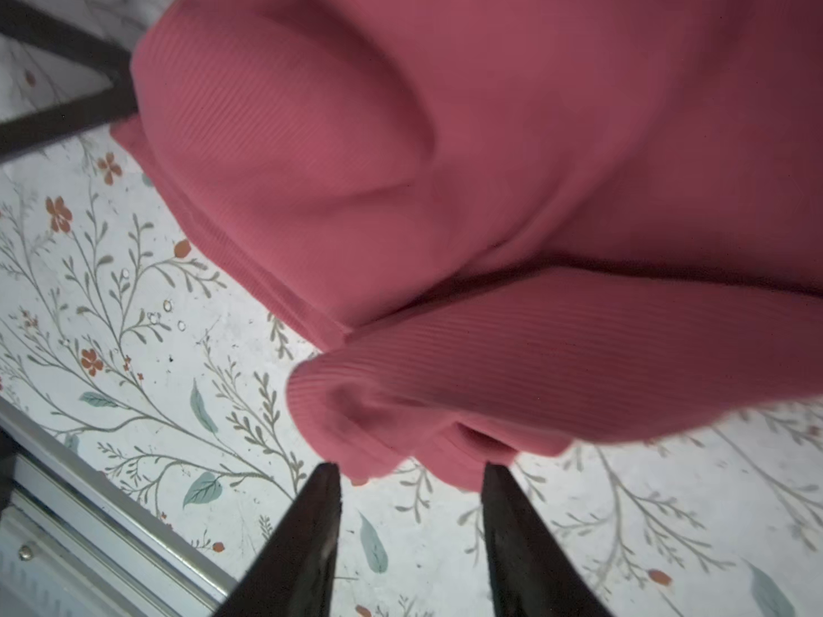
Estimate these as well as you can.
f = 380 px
> What's the along-axis gap between the gripper tips and the red cloth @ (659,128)? Round it.
0.05 metres
> how far is the red cloth off the gripper line vertically in the hand cam
Round it.
0.07 metres up
> how much to nudge the hand left or right for the red cloth
Round it.
0.07 metres to the right
